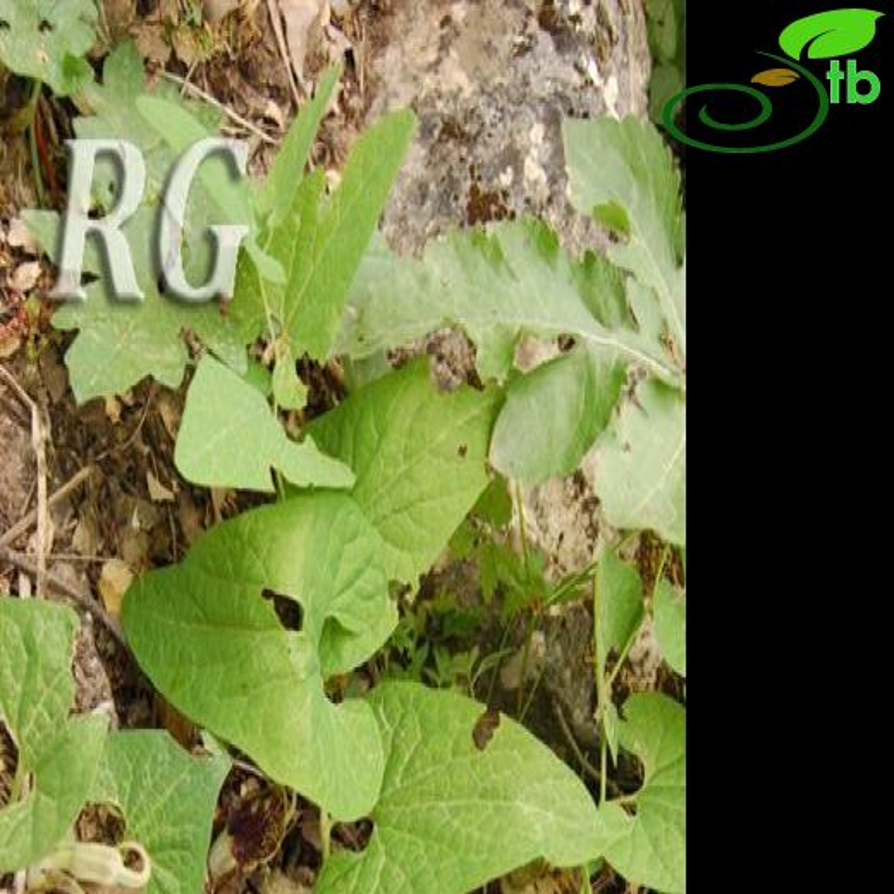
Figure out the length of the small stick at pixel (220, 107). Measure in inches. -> close to 1.7 in
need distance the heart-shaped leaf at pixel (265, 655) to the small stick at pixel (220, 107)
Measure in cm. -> About 19.6 cm apart.
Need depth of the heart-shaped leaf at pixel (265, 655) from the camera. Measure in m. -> Approximately 0.484 m.
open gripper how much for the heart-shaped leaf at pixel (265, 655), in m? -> Approximately 0.083 m.
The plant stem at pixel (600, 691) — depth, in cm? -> Around 55.5 cm.
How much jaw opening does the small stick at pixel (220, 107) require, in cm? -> The small stick at pixel (220, 107): about 0.2 cm.
